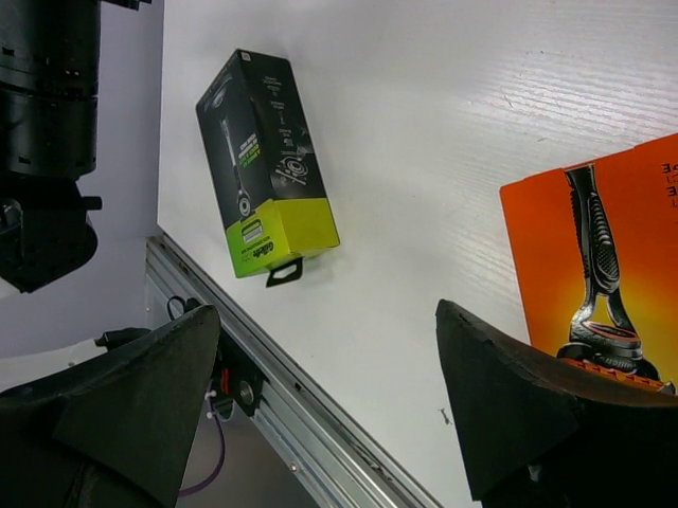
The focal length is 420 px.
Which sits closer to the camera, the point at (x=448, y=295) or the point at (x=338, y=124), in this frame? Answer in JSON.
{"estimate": "point at (x=448, y=295)"}
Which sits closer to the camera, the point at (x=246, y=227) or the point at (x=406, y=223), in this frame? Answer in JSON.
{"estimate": "point at (x=406, y=223)"}
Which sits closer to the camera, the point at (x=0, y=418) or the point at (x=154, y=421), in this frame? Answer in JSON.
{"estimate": "point at (x=0, y=418)"}
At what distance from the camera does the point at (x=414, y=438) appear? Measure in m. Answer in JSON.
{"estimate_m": 0.328}
